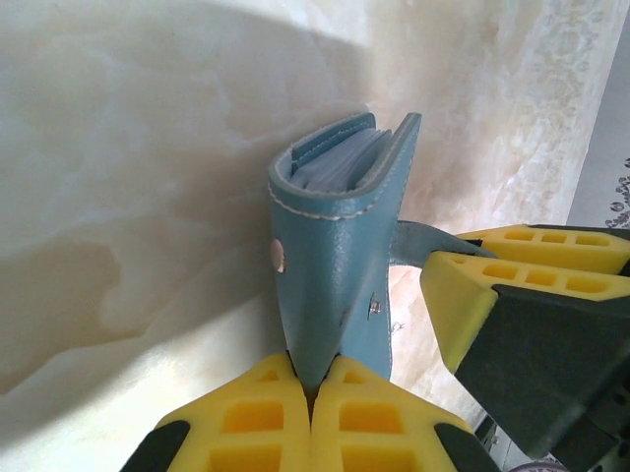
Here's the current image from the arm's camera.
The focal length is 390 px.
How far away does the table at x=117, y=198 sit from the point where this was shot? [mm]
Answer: Around 79 millimetres.
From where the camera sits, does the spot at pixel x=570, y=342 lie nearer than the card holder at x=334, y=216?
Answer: No.
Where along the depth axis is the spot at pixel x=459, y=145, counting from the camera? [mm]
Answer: Around 194 millimetres.
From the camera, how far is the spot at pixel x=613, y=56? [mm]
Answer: Around 440 millimetres.
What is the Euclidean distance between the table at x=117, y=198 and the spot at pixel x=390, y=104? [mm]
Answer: Around 101 millimetres.
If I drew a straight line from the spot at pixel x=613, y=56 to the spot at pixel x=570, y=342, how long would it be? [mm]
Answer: Around 499 millimetres.
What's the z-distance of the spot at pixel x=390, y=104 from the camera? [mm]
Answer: Around 140 millimetres.
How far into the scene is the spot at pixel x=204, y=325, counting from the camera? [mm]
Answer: Around 104 millimetres.
